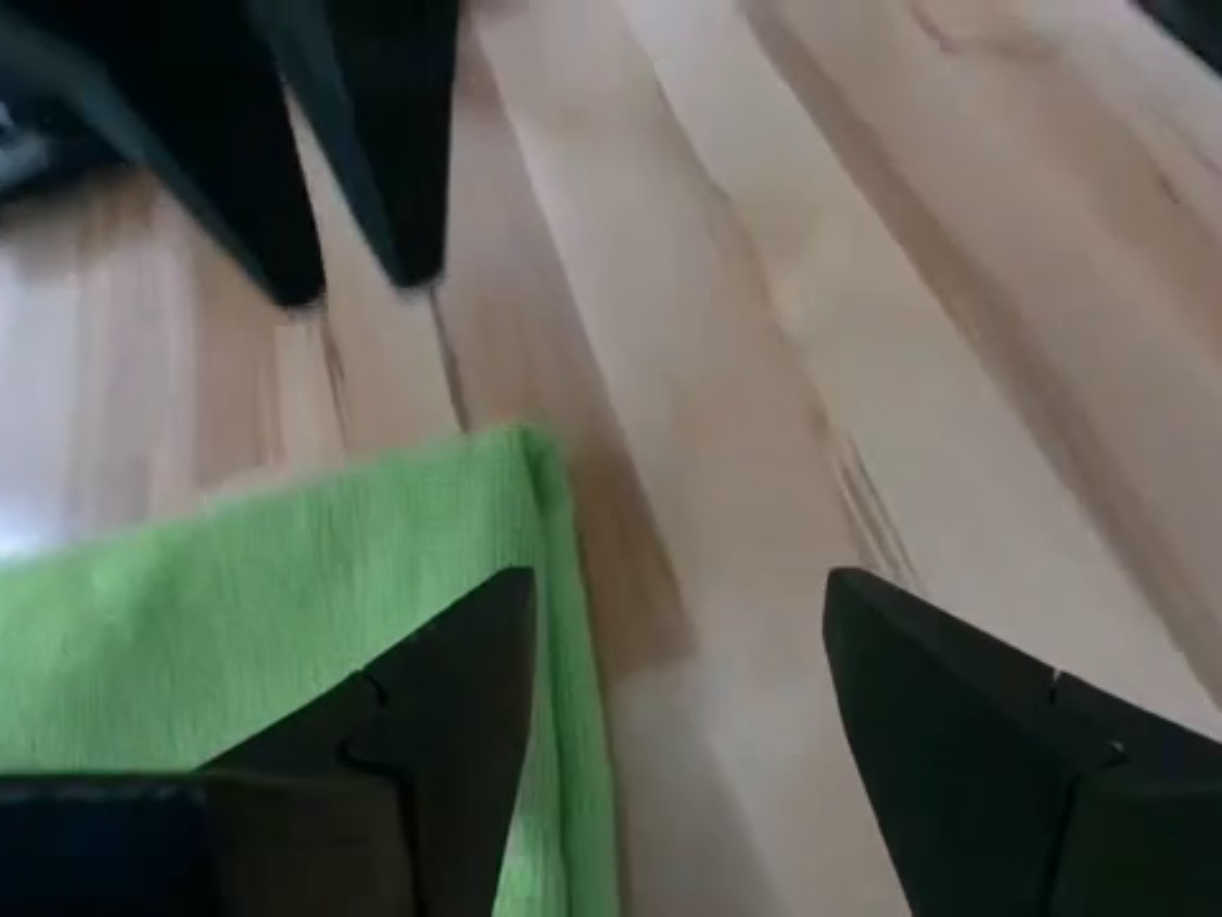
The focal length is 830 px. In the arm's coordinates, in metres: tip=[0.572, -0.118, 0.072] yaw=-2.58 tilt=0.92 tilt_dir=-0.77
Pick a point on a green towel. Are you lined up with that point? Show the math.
Green towel: pixel (100, 658)
Where the gripper would land, going straight down: (777, 736)
Offset right in the image ≈ -0.179 m
Offset up in the image ≈ 0.030 m
Image right, in the arm's axes = (cos(yaw), sin(yaw)) = (cos(-2.58), sin(-2.58)) = (-0.846, -0.533)
Image up, in the arm's axes = (-sin(yaw), cos(yaw)) = (0.533, -0.846)
Move = offset right × image right + offset up × image up = -0.179 × (-0.846, -0.533) + 0.030 × (0.533, -0.846) = (0.167, 0.070) m
New position = tip + move = (0.572, -0.118) + (0.167, 0.070) = (0.739, -0.048) m
Length of the move = √(0.167² + 0.070²) = 0.181 m
Lined up (within 0.02 m)? 0.181 ≥ 0.02, so no
